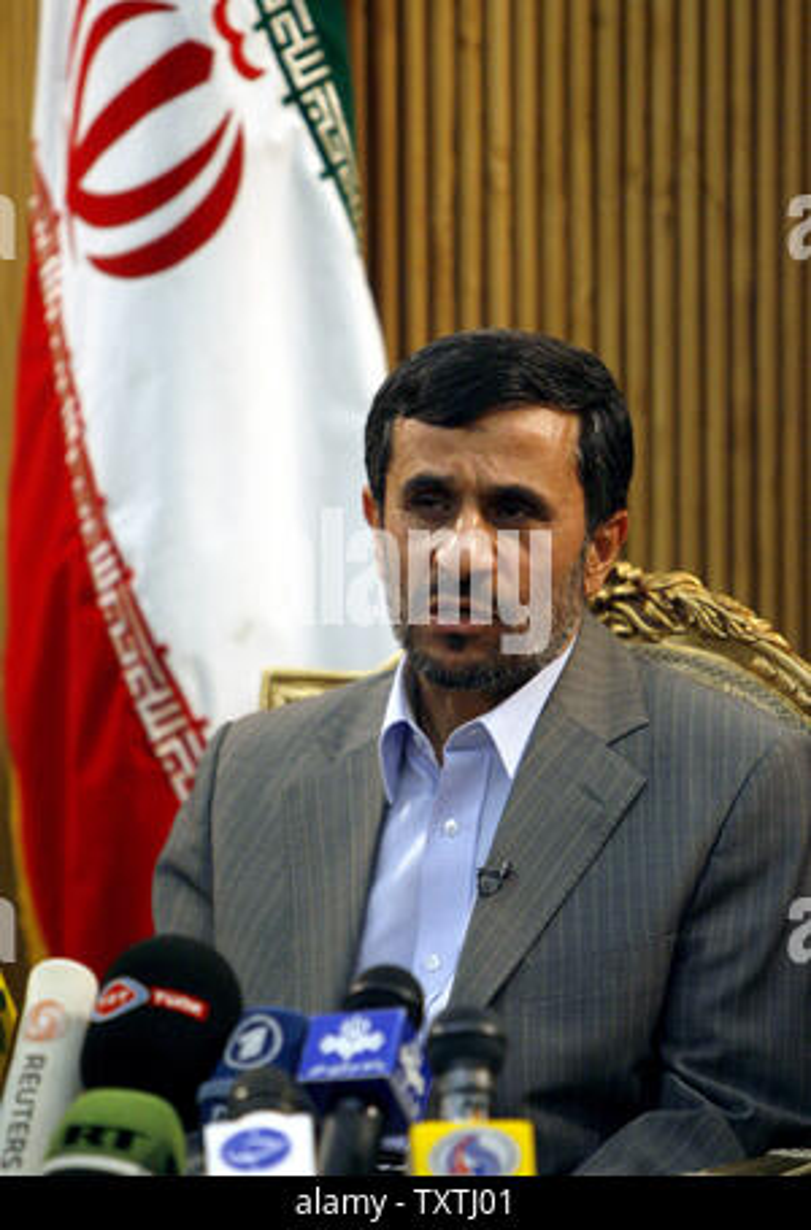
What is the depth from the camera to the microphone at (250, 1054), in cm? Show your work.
Opposite edges: (270, 1007), (204, 1125)
True size parallel to the image plane ≈ 8.5 cm
Size in the image = √((270 − 204)² + (1125 − 1007)²) = 135 px
Focal length ≈ 9540 px
Depth = focal length × true size ÷ size in the image = 9540 × 8.5 ÷ 135 = 600.7 cm
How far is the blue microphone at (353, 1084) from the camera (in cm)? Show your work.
Opposite edges: (369, 970), (362, 1175)
True size parallel to the image plane ≈ 12.7 cm
Size in the image = √((369 − 362)² + (1175 − 970)²) = 205 px
Depth = focal length × true size ÷ size in the image = 9540 × 12.7 ÷ 205 = 591.0 cm
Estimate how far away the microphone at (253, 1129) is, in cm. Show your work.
Opposite edges: (202, 1132), (315, 1132)
True size parallel to the image plane ≈ 6.9 cm
Size in the image = 315 − 202 = 113 px
Depth = focal length × true size ÷ size in the image = 9540 × 6.9 ÷ 113 = 582.5 cm
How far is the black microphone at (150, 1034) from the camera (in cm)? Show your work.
Opposite edges: (195, 941), (133, 1091)
True size parallel to the image plane ≈ 10.1 cm
Size in the image = √((195 − 133)² + (1091 − 941)²) = 162 px
Depth = focal length × true size ÷ size in the image = 9540 × 10.1 ÷ 162 = 594.8 cm
